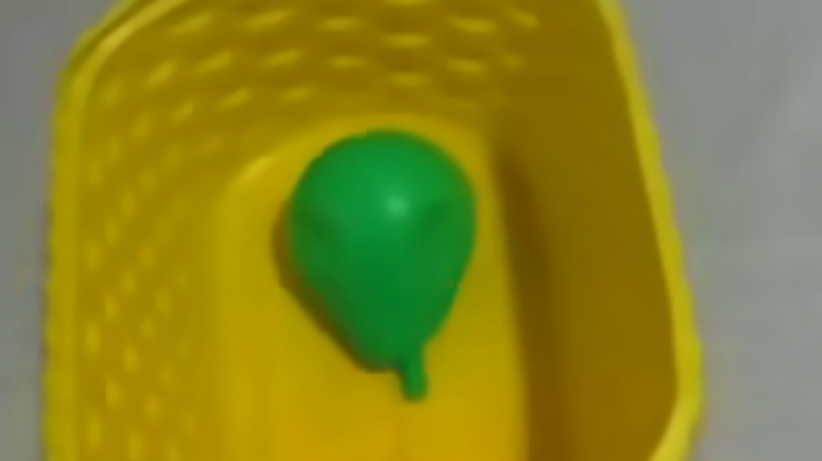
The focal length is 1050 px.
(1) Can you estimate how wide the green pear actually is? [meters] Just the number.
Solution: 0.070
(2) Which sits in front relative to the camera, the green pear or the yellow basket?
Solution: yellow basket
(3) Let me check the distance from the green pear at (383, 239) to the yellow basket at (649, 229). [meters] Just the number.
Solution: 0.103
